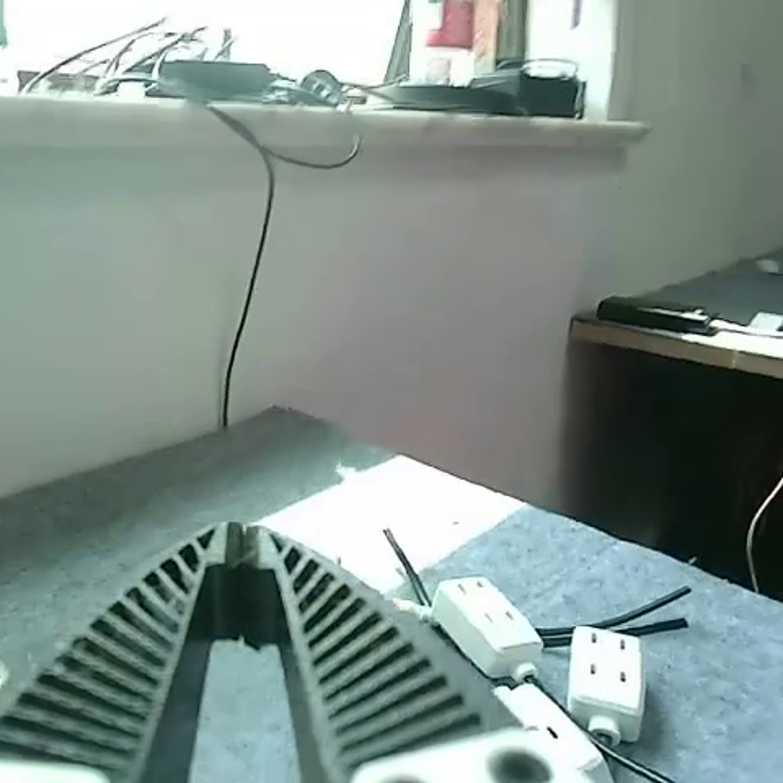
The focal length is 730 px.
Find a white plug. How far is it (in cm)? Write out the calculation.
Location: (486, 627)
Edge pixels: (442, 582), (534, 674)
Span in the image = sqrt((534 - 442)**2 + (674 - 582)**2) = 130 px
True span ~ 5.8 cm
Depth = focal length * true span / span in the image = 730 * 5.8 / 130 = 32.6 cm
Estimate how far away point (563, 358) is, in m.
1.001
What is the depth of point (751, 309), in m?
1.066
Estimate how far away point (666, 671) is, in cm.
34.3
